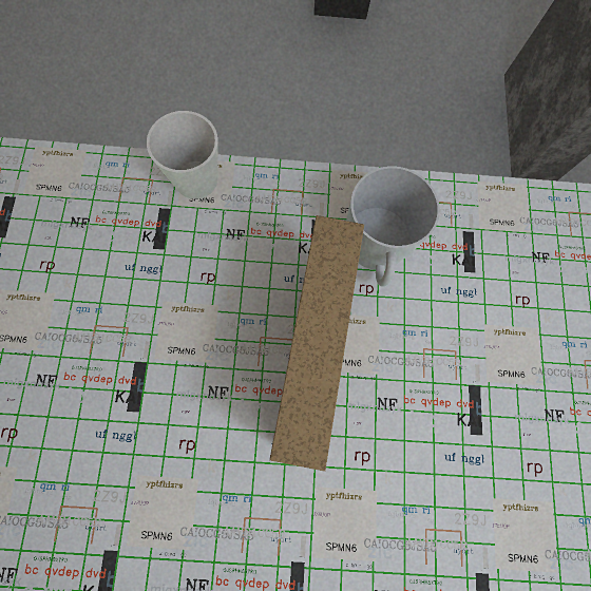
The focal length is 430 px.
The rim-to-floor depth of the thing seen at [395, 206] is 81 millimetres.
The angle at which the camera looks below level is 75°.
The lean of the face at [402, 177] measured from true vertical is 3°.
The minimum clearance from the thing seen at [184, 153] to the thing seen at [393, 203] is 152 millimetres.
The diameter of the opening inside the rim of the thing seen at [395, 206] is 87 millimetres.
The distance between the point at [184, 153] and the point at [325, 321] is 308 millimetres.
